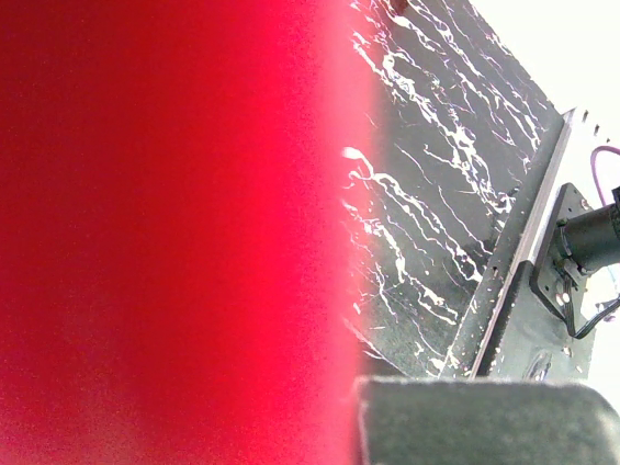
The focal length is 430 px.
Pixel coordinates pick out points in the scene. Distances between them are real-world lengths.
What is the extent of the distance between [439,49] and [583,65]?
28.3 centimetres

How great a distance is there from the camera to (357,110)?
0.399 metres

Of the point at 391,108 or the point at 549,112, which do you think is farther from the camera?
the point at 549,112

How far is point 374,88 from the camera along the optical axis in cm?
42.3

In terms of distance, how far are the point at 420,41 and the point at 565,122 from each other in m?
0.303

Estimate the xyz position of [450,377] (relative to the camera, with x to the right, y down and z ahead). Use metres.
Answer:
(0.117, 0.121, 0.351)

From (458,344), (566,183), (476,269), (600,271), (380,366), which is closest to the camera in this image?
(380,366)

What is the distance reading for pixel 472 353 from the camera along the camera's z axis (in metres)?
0.375

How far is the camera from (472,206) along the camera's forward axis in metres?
0.438

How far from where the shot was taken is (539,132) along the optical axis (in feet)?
1.884

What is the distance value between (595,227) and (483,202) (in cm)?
12.4

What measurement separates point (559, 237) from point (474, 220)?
12.6 centimetres

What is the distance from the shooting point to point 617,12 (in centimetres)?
58.0

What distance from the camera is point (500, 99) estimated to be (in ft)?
1.804

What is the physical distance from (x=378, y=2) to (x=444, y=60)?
0.340 feet

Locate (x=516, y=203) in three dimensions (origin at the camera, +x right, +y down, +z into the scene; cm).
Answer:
(23.6, -3.3, 48.7)

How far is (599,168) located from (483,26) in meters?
0.270

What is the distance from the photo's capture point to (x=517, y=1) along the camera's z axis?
24.64 inches

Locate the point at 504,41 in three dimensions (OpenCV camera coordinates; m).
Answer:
(0.279, -0.275, 0.616)

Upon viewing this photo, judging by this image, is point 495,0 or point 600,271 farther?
point 495,0

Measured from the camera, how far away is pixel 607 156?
0.658 meters

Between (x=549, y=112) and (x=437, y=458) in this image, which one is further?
(x=549, y=112)

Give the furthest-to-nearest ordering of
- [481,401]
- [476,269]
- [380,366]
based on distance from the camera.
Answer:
[476,269] > [380,366] > [481,401]
